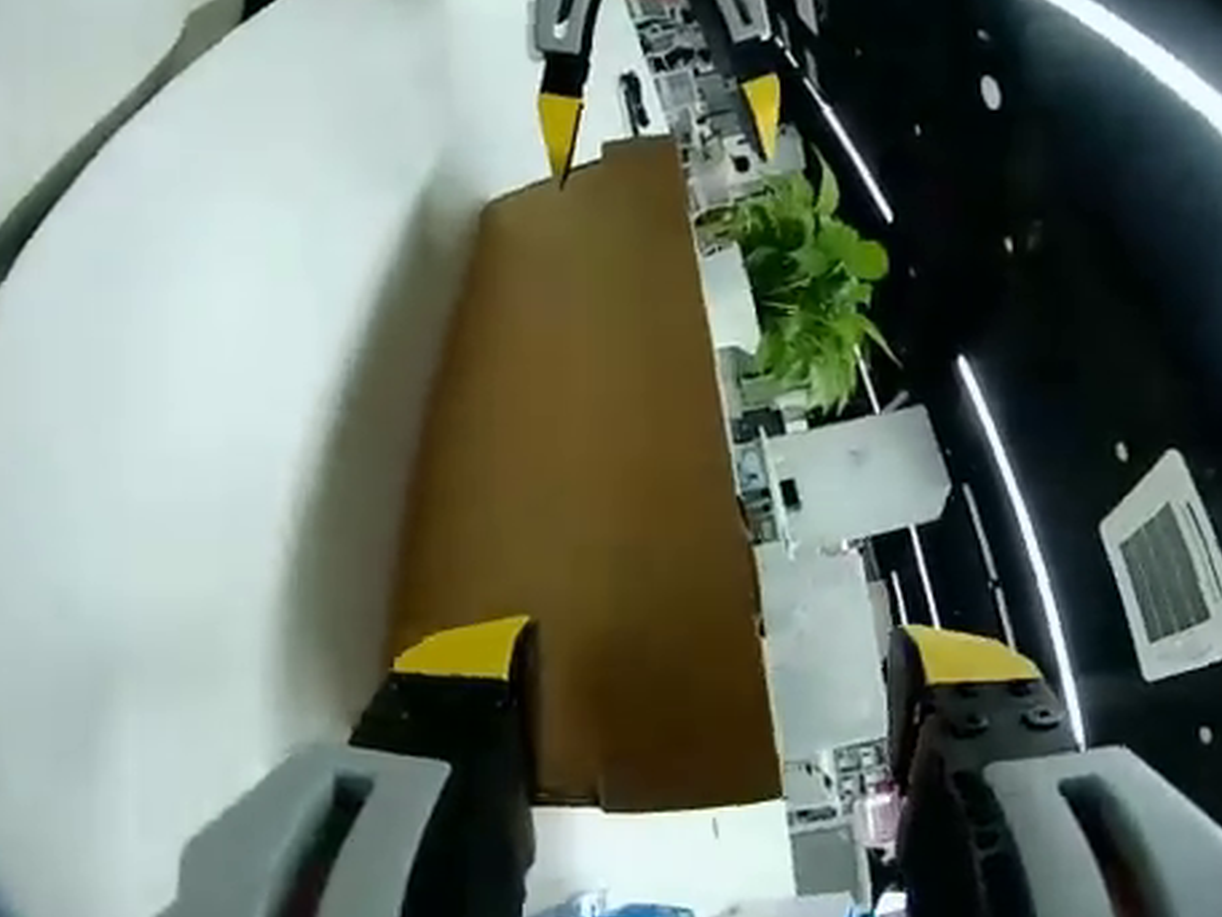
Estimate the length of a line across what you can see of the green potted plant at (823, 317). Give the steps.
Actual span: about 36.0 cm
Edges: (780, 177), (849, 397)
Apparent span = sqrt((849 - 780)^2 + (397 - 177)^2) = 231 px
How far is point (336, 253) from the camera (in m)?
0.165
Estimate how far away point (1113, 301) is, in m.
2.251
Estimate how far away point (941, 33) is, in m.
3.031
